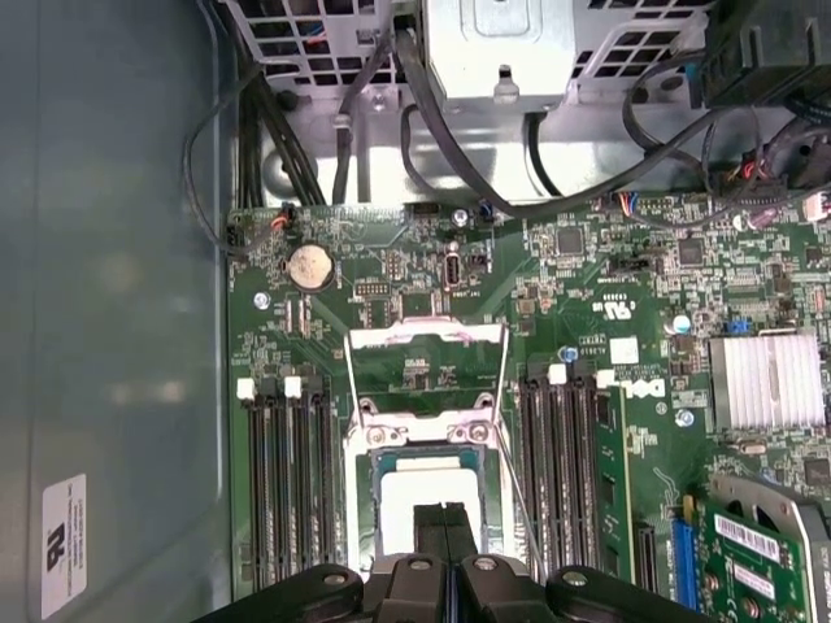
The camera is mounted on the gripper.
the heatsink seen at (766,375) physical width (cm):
5
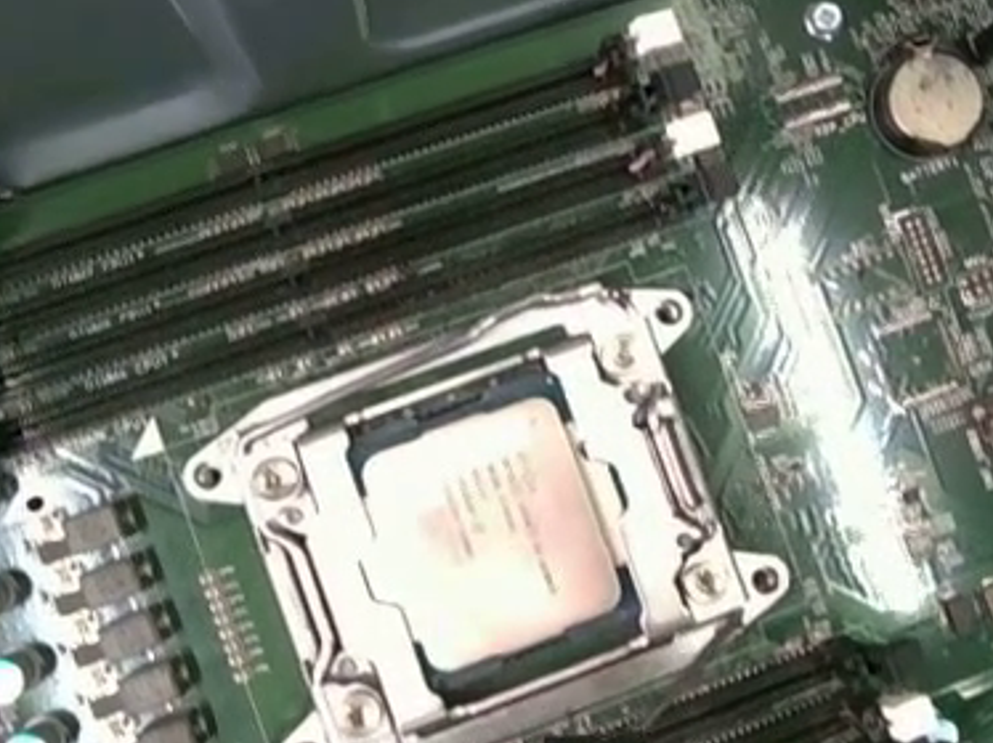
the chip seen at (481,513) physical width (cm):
4
